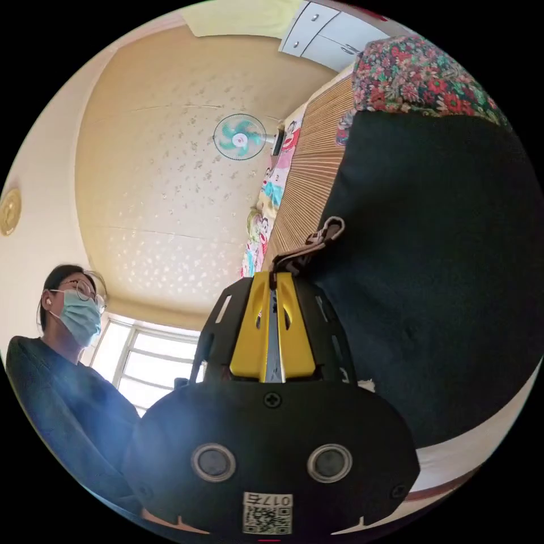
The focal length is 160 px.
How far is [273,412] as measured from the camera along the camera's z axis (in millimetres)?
41

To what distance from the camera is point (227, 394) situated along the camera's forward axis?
45mm
